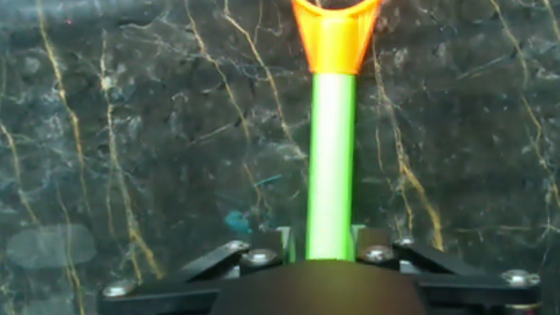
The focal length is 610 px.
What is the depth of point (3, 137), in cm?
33.5
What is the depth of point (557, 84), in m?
0.31
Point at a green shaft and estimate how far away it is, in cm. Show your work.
Location: (333, 104)
Edges: (310, 166), (352, 167)
Size in the image = √((352 - 310)² + (167 - 166)²) = 42 px
Actual size ≈ 1.9 cm
Depth = focal length · actual size / size in the image = 610 · 1.9 / 42 = 27.6 cm
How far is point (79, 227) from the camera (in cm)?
32.9
